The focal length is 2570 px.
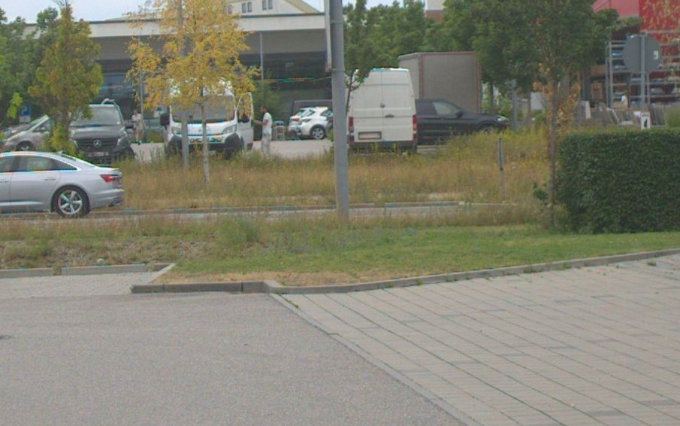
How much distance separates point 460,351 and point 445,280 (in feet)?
24.6

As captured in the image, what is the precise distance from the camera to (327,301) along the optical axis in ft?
76.1

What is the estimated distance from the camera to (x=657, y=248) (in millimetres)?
28688

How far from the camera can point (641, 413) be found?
13.8 meters

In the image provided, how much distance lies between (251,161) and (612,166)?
119ft

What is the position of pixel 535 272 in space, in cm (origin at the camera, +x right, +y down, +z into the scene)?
(201, 60, 2651)

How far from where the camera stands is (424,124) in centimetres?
7136

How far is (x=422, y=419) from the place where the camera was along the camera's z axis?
13.7m

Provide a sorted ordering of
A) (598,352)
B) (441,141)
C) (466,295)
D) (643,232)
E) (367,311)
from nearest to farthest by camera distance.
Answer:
1. (598,352)
2. (367,311)
3. (466,295)
4. (643,232)
5. (441,141)

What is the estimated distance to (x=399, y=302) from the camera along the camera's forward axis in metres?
22.4

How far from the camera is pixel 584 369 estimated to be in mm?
16354

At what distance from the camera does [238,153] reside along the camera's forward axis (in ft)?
232

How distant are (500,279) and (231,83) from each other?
38479mm

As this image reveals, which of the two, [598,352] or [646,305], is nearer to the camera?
[598,352]

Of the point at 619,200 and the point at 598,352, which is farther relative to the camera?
the point at 619,200

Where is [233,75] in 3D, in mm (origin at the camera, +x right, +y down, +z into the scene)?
(-2641, -3362, 63438)

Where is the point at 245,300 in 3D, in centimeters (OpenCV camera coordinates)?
(-86, 79, 2350)

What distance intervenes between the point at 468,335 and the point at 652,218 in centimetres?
1635

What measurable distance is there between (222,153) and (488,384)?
5528 centimetres

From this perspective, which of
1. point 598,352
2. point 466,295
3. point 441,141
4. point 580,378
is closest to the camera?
point 580,378

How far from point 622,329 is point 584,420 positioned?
231 inches

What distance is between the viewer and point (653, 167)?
3499cm

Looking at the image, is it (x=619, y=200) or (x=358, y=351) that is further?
(x=619, y=200)
